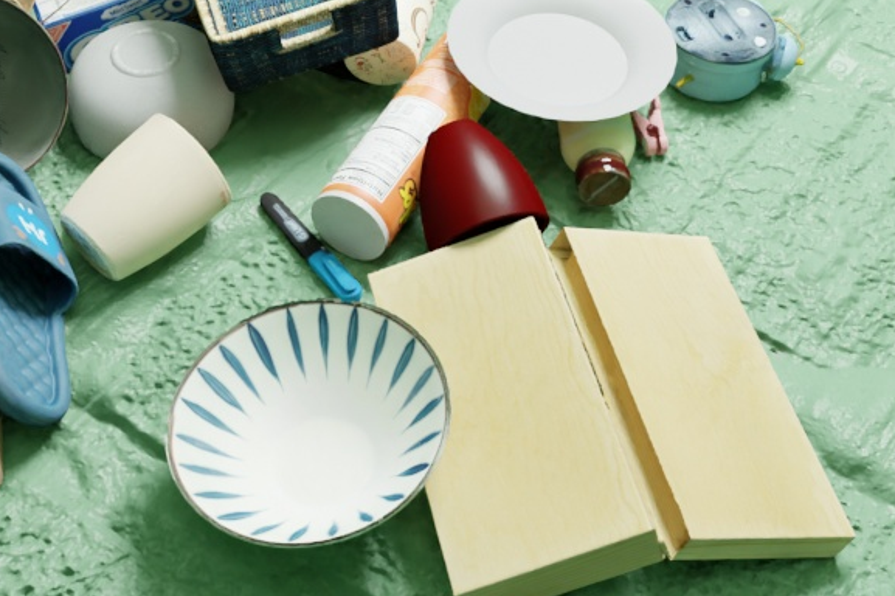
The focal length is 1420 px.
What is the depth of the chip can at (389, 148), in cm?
107.8
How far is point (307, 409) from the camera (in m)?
0.85
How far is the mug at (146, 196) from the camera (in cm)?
103.6
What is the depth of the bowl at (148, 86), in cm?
112.0
